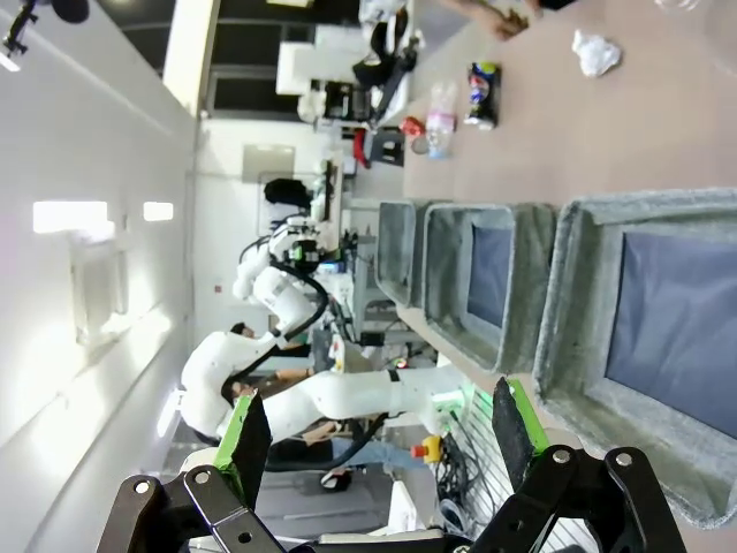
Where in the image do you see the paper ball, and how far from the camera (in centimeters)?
(598, 52), 36.6 centimeters

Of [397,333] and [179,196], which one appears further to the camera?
[179,196]

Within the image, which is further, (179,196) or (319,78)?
(179,196)

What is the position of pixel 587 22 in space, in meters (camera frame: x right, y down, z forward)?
(0.276, -0.329, 0.402)

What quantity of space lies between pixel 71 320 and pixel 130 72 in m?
2.131

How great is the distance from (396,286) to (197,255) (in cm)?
548.0

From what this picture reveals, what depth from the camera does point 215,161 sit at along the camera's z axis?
5.682m

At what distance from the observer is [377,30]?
5.438 ft

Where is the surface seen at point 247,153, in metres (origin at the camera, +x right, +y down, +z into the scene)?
(-1.746, -1.918, 5.760)

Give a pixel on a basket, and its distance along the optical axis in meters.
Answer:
[587,289], 0.418 meters

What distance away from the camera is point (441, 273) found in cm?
76.4

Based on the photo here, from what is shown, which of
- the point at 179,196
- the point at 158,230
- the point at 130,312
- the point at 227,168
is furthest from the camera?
the point at 227,168

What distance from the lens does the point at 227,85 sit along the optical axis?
18.016 feet

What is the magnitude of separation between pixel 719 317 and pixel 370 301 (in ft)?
7.616

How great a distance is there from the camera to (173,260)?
4.906 m

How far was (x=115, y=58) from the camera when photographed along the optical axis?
2515 millimetres

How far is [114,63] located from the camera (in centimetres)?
251.7

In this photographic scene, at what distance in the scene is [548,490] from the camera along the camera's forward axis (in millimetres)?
83

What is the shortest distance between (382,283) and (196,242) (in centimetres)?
543.0
